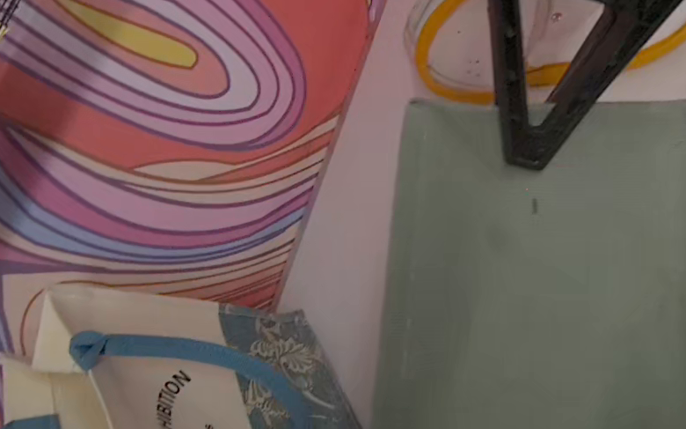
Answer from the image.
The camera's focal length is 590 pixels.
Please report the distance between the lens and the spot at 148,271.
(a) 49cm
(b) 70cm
(b)
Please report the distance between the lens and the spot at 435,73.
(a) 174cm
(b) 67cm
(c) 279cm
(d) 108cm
(b)
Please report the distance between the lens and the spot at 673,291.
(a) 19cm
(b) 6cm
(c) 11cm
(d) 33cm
(a)
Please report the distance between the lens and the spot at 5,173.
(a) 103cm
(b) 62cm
(b)
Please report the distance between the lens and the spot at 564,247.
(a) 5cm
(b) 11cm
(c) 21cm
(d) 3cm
(c)
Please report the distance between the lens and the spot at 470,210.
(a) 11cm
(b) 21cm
(b)
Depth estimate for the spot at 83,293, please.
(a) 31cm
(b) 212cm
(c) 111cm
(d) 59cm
(d)
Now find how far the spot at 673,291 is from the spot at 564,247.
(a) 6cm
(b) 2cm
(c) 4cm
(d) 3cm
(c)
